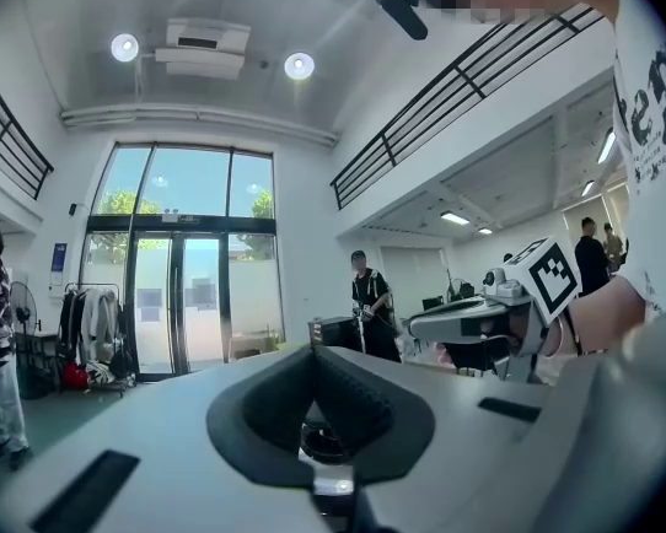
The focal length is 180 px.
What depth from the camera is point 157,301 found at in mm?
2539

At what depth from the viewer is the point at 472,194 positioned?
3456mm

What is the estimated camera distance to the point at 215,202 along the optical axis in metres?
3.418

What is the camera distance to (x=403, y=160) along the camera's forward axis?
2774 mm

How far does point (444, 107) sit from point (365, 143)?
1822 mm

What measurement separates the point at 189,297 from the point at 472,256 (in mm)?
8791

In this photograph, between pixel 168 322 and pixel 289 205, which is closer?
pixel 168 322

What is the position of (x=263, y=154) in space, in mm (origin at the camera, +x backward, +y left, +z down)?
(-4196, 1792, -2984)

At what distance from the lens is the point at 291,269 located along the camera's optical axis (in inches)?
150.00

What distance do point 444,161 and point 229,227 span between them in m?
3.989

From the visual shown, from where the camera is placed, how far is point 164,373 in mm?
2320

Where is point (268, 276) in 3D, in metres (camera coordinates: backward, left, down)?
(-3.720, 1.344, 0.227)

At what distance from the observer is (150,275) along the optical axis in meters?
2.534

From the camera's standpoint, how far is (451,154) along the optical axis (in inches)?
83.38

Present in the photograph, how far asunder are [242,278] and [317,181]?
119.88 inches

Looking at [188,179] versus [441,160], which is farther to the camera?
[188,179]

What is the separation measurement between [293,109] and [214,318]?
5.535 m

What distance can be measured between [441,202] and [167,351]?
619.0 cm

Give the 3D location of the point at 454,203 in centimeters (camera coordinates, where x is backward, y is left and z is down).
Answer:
(-363.4, -269.5, -136.1)

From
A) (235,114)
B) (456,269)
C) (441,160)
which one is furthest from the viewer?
(456,269)

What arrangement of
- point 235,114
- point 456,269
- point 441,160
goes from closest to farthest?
point 441,160 < point 235,114 < point 456,269

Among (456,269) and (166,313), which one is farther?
(456,269)

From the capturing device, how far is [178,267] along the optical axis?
283.8 centimetres
